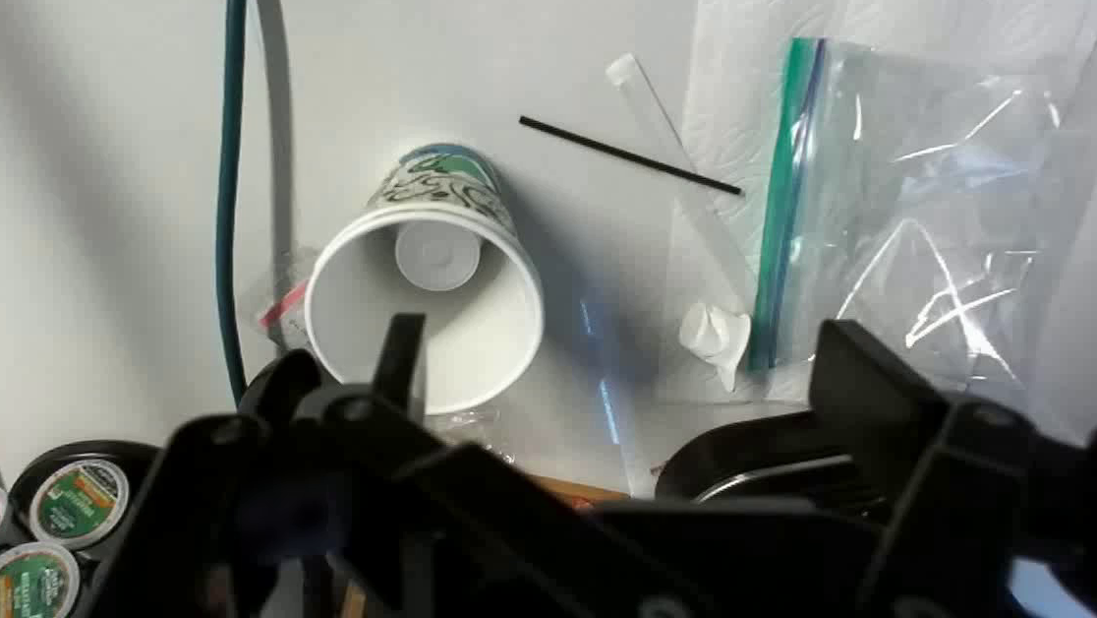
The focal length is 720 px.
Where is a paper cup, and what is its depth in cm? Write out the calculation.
Position in the image: (440, 188)
Endpoints: (353, 220), (525, 367)
Size in the image = √((525 - 353)² + (367 - 220)²) = 226 px
Real size ≈ 8.8 cm
Depth = focal length × real size / size in the image = 720 × 8.8 / 226 = 28.0 cm
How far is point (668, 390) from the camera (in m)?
0.436
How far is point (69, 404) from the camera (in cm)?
45.0
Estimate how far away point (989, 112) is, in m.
0.353
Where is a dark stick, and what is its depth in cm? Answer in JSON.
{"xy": [549, 129], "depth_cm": 36.1}
